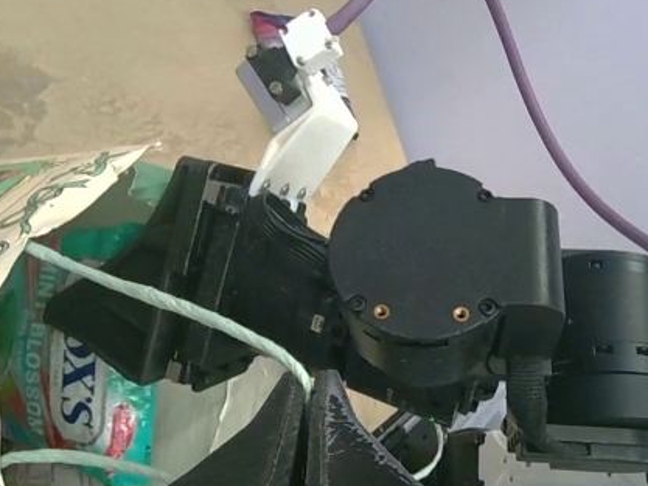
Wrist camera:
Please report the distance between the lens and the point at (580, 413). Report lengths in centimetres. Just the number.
21.1
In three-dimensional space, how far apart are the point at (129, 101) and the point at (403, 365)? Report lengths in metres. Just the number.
0.456
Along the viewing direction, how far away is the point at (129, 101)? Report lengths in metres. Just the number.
0.559
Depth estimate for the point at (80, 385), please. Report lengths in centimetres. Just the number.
30.4
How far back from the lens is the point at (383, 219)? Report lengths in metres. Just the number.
0.181
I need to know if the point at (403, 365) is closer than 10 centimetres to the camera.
no
